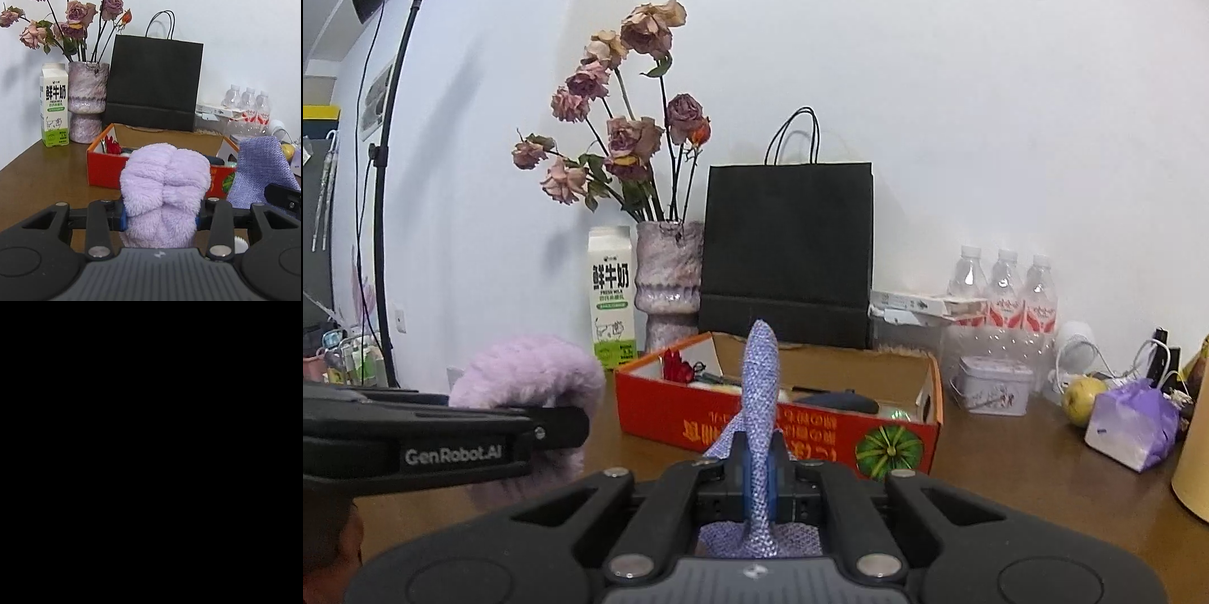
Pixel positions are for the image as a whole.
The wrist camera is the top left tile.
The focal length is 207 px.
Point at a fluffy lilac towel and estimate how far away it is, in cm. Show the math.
Location: (166, 177)
Opposite edges: (121, 196), (204, 195)
Span in the image = sqrt((204 - 121)**2 + (196 - 195)**2) = 83 px
Actual span ~ 4.7 cm
Distance = focal length * actual span / span in the image = 207 * 4.7 / 83 = 11.7 cm
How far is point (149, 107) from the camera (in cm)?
57.1
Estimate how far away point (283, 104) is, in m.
0.70
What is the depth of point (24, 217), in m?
0.25
